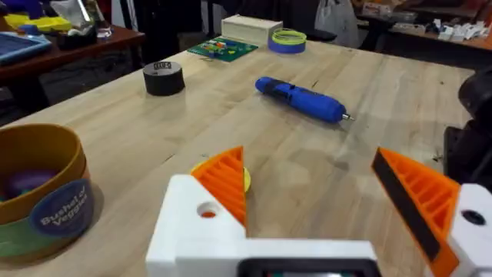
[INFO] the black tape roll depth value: 61 cm
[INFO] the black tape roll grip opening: 8 cm
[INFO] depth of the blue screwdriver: 54 cm
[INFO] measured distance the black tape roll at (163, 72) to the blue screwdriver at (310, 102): 32 cm
